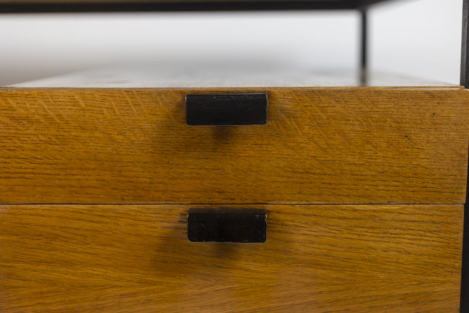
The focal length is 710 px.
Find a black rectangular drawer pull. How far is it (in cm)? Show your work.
Position in the image: (226, 109)
Endpoints: (185, 110), (266, 108)
Size in the image = √((266 − 185)² + (110 − 108)²) = 81 px
True size ≈ 7.5 cm
Distance = focal length × true size ÷ size in the image = 710 × 7.5 ÷ 81 = 65.7 cm
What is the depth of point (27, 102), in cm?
66.3
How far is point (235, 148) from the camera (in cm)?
67.3
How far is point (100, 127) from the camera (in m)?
0.666
